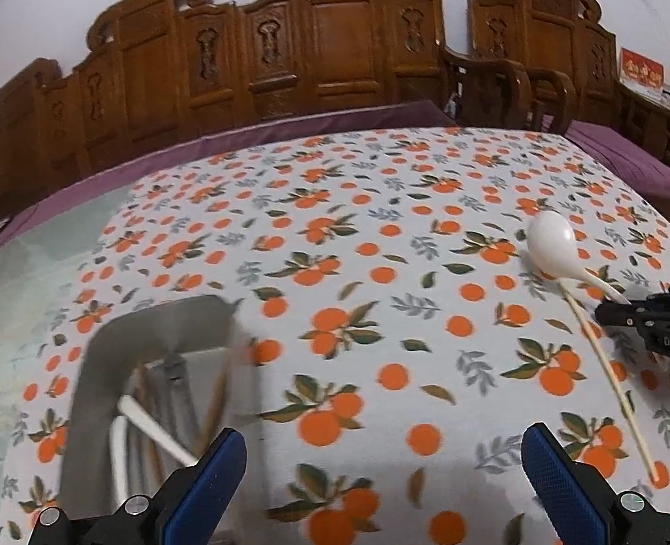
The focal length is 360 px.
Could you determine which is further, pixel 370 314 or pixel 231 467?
pixel 370 314

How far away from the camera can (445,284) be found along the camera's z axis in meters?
0.288

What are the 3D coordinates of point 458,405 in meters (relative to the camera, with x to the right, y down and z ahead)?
(0.077, 0.083, 0.203)

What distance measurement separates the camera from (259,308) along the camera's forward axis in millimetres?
290

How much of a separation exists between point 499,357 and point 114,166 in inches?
57.00

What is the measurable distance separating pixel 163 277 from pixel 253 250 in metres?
0.102

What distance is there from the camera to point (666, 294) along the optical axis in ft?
0.617

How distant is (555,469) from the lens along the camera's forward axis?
0.072 meters

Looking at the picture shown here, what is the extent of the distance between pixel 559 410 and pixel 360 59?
3.977 ft

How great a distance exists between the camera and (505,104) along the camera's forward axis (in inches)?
27.84

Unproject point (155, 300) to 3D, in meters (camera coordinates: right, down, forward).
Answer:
(-0.176, 0.020, 0.315)

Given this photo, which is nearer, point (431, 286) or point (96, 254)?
point (431, 286)

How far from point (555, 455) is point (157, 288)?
0.356 meters

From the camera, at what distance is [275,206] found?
1.382ft

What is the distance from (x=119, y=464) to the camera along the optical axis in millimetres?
184

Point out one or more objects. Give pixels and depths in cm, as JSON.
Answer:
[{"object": "metal tray", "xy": [155, 354], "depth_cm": 25.1}]

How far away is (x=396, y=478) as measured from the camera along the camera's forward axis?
0.173 metres
